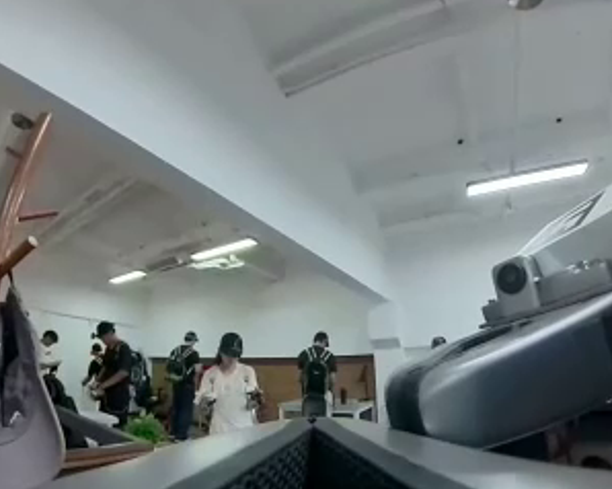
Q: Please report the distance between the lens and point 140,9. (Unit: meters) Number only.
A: 1.346
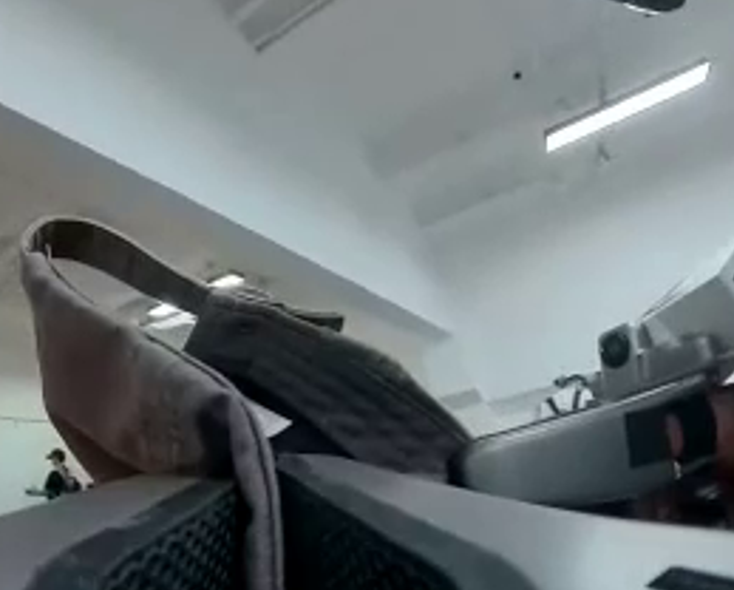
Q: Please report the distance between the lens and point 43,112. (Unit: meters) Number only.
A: 0.801
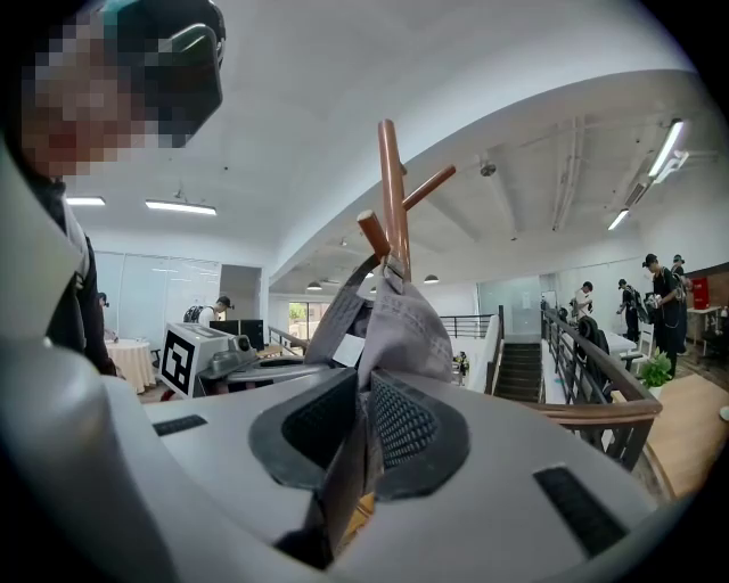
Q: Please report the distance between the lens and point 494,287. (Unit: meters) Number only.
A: 5.696
